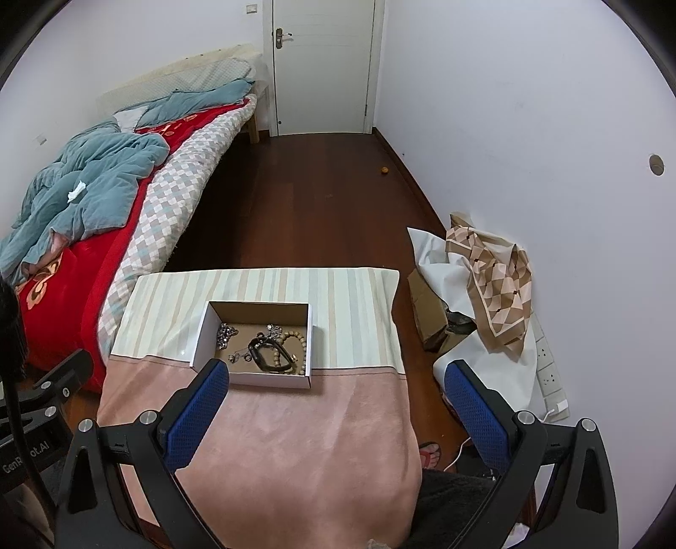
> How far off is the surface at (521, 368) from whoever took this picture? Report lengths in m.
In camera coordinates, the surface at (521, 368) has a depth of 0.629 metres.
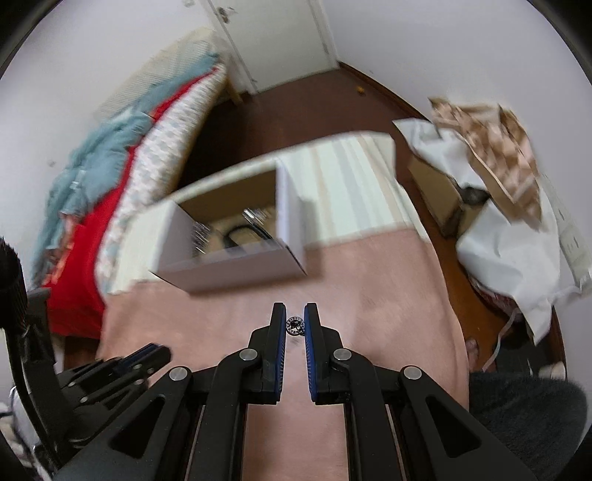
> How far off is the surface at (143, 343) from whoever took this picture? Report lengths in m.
In camera coordinates, the surface at (143, 343) has a depth of 0.283 metres.
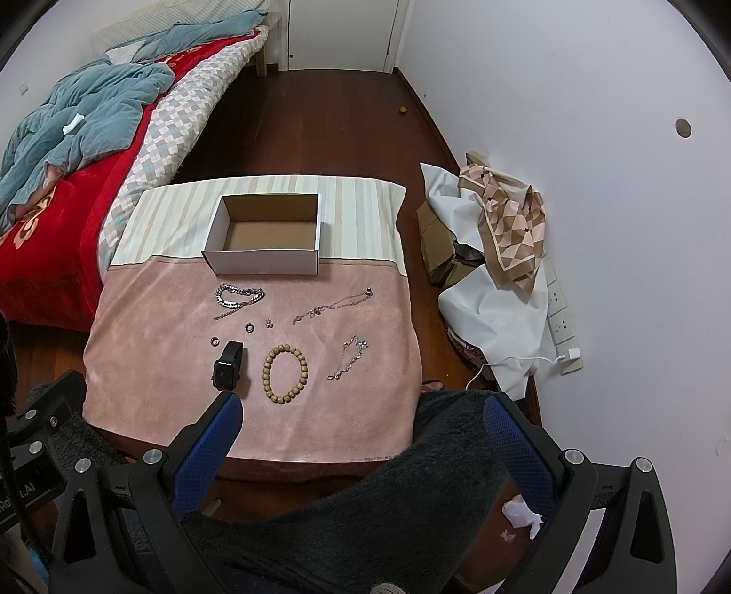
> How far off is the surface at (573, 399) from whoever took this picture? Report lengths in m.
In camera coordinates, the surface at (573, 399) has a depth of 0.652 metres.
